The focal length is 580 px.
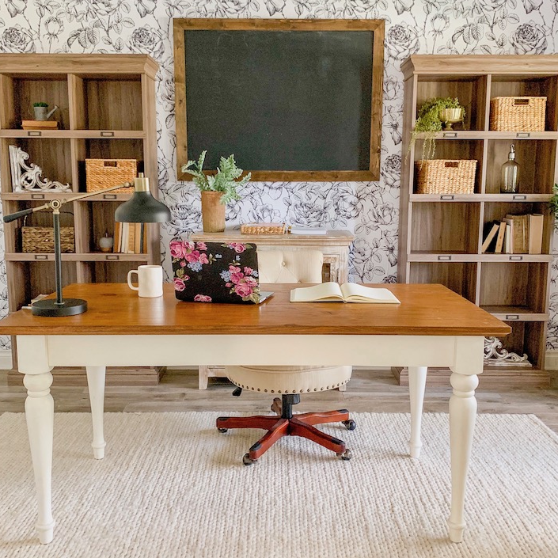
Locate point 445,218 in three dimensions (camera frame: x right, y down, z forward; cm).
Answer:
(110, -40, 385)

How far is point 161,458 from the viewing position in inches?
103

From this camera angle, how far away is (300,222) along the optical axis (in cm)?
384

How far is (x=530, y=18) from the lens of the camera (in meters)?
3.62

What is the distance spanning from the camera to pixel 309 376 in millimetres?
2400

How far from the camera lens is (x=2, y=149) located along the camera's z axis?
350 cm

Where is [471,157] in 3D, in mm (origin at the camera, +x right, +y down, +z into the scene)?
(1234, -777, 3736)

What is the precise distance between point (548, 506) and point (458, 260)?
1649 mm

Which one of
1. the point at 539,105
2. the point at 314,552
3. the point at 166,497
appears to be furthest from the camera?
the point at 539,105

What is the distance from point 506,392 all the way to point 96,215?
111 inches

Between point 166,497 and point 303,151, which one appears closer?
point 166,497

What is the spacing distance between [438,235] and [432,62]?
110 cm

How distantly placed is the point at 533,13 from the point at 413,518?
3123mm

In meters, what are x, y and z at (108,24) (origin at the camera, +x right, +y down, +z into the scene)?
(-1.07, -1.59, 3.63)

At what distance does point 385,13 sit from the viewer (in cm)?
363

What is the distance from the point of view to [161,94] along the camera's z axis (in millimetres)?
3708

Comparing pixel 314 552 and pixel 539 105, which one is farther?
pixel 539 105

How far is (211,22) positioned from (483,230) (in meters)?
2.15

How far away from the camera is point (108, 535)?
2.05m

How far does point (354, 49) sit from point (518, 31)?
3.36 ft

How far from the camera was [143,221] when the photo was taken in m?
1.92

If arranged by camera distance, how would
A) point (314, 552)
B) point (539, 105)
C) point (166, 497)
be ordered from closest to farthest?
point (314, 552) < point (166, 497) < point (539, 105)
